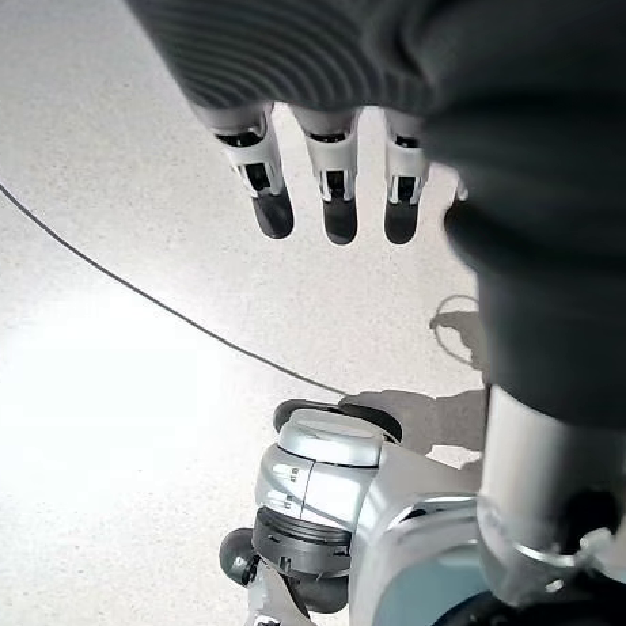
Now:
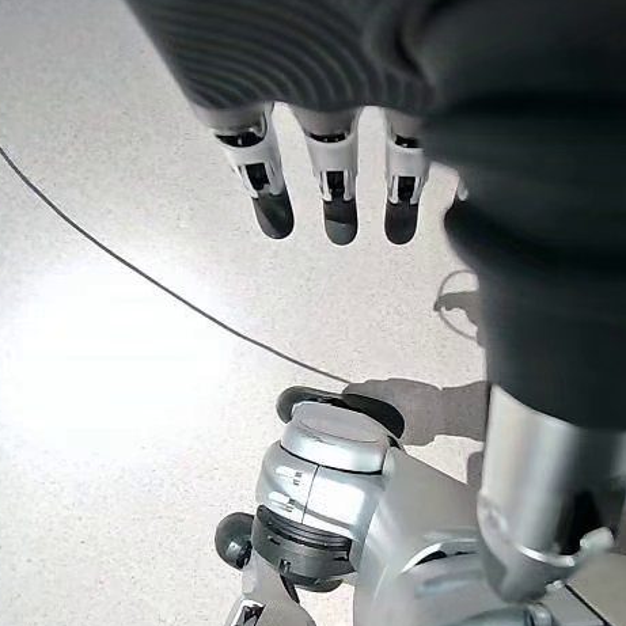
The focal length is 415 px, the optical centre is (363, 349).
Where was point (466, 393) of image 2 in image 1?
[461, 402]
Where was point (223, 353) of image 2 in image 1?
[217, 370]
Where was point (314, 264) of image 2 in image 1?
[303, 277]
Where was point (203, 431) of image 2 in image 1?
[200, 449]
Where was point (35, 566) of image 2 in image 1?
[33, 600]
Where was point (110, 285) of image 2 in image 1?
[103, 309]
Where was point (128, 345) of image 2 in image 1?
[122, 367]
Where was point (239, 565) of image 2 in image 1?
[244, 581]
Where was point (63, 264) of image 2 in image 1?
[55, 290]
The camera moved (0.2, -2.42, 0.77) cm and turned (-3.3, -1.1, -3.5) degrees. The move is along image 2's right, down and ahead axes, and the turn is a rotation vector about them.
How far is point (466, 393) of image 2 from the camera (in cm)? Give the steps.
Match in image 1: (461, 402)
Lens distortion: small
With the camera's turn undone = (461, 402) rotated by (3.3, 1.1, 3.5) degrees = (466, 384)
Shift in y = 384 - 393 = -9 px, too small to triangulate
Depth: about 68.5 cm
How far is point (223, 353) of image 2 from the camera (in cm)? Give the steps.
Match in image 1: (217, 370)
Lens distortion: small
With the camera's turn undone = (217, 370) rotated by (3.3, 1.1, 3.5) degrees = (226, 337)
Shift in y = 337 - 353 = -16 px
Pixels from centre = 337 - 349 = -12 px
Depth = (focal length * move down - pixels from centre * move ahead) / shift = (415 * (-2.42) - (-12) * 0.77) / (-16) = (-1004.3 - (-9.24)) / (-16) = -995.06 / (-16) = 62.2 cm
